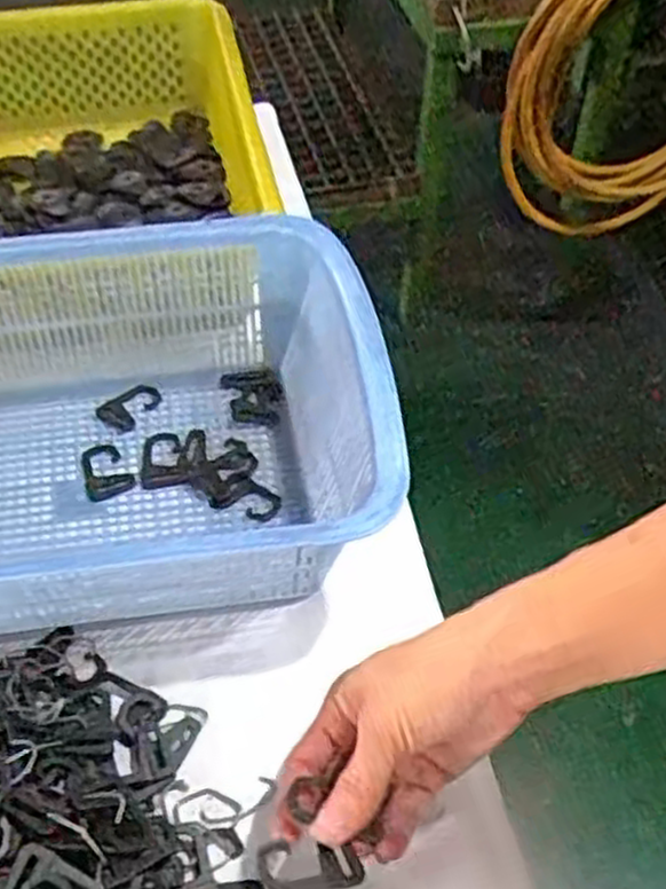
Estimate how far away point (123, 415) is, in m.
0.60
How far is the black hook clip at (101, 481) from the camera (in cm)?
57.0
